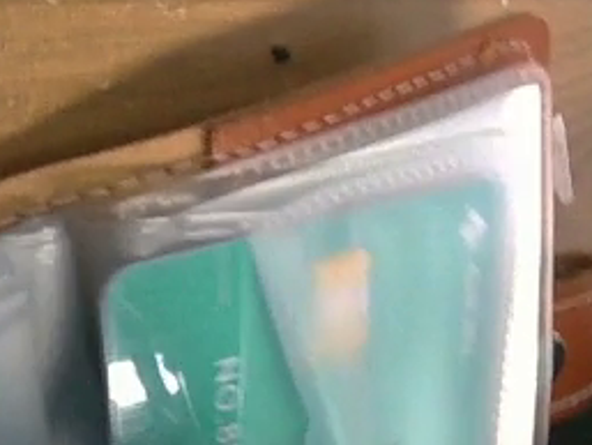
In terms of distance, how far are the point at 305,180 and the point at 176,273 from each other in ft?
0.061

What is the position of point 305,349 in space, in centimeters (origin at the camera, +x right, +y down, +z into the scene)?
(0.1, 1.3, 9.2)

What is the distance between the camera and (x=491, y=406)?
12.0cm

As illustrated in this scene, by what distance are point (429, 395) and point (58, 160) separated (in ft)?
0.175

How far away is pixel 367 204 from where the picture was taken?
96 mm

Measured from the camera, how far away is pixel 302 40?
0.356ft

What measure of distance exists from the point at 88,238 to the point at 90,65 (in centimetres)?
1.9

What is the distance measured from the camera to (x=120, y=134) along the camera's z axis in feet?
0.294

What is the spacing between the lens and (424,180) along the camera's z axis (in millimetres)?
102

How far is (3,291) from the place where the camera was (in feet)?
0.234

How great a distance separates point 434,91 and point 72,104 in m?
0.043

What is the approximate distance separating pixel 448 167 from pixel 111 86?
0.039 meters

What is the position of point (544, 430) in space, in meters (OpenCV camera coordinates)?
(0.036, 0.030, 0.133)

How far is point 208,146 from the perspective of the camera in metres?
0.090

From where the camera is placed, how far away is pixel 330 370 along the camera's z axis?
0.095m

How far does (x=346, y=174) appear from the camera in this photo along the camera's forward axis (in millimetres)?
94

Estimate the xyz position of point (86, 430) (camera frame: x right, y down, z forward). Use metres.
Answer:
(-0.019, 0.019, 0.079)
